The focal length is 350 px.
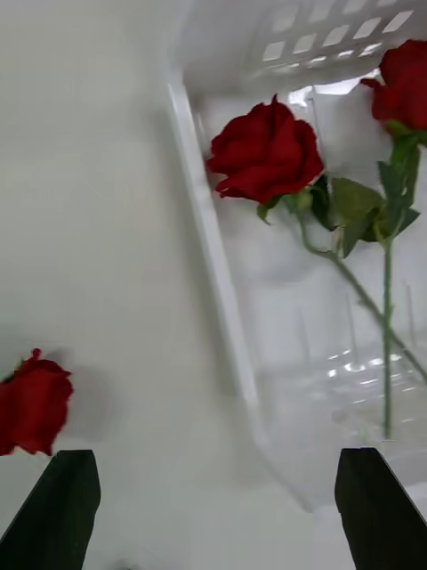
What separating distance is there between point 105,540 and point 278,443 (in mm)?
225

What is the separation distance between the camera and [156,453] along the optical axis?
36.3cm

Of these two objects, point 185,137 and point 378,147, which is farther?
point 378,147

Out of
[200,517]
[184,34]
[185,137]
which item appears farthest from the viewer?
[200,517]

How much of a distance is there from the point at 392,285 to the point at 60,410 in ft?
1.062

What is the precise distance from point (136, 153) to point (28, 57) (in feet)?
0.382

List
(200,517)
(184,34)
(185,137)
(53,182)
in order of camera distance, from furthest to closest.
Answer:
(200,517) → (53,182) → (185,137) → (184,34)

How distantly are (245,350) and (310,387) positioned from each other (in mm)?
92

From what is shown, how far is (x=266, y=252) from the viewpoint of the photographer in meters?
0.322

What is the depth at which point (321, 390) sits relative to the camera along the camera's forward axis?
0.349 m

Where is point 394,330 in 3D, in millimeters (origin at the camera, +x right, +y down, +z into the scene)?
(181, 44, 339)

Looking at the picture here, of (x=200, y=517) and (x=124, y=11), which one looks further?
(x=200, y=517)

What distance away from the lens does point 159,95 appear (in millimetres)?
300

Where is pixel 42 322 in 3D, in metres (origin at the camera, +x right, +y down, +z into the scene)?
(-0.159, 0.035, 0.332)

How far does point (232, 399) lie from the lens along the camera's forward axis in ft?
1.166

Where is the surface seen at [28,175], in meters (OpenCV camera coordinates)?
(-0.160, -0.098, 0.307)

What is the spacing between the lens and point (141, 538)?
38.2cm

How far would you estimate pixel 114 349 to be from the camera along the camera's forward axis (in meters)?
0.340

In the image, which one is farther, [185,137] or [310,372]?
[310,372]

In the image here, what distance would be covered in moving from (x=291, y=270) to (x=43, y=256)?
0.230m

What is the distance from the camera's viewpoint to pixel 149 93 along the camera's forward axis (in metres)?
0.300

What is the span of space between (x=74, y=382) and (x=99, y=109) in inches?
10.02

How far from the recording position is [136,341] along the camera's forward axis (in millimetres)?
340
